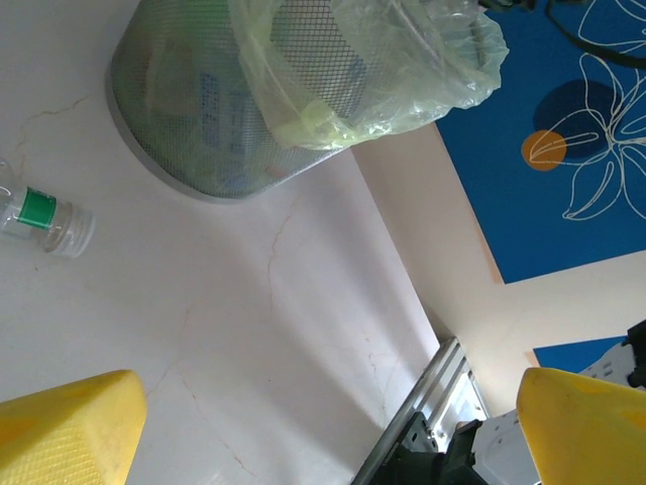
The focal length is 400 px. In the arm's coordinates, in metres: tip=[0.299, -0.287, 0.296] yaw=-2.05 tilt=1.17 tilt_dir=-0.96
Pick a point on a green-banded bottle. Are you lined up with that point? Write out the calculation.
Green-banded bottle: at (45, 214)
Going straight down, the gripper lands at: (23, 439)
Error right in the picture ≈ -0.040 m, ignoring height (the point only appears right of the landing spot because of the viewpoint)
Error up in the picture ≈ 0.138 m
Picture right, in the arm's axes = (cos(yaw), sin(yaw)) = (cos(-2.05), sin(-2.05)) = (-0.461, -0.887)
Picture up, in the arm's axes = (-sin(yaw), cos(yaw)) = (0.887, -0.461)
Move = error right × picture right + error up × picture up = -0.040 × (-0.461, -0.887) + 0.138 × (0.887, -0.461) = (0.141, -0.028) m
New position = tip + move = (0.299, -0.287) + (0.141, -0.028) = (0.440, -0.315) m
Length of the move = √(0.141² + (-0.028)²) = 0.144 m
Lined up (within 0.02 m)? 0.144 ≥ 0.02, so no
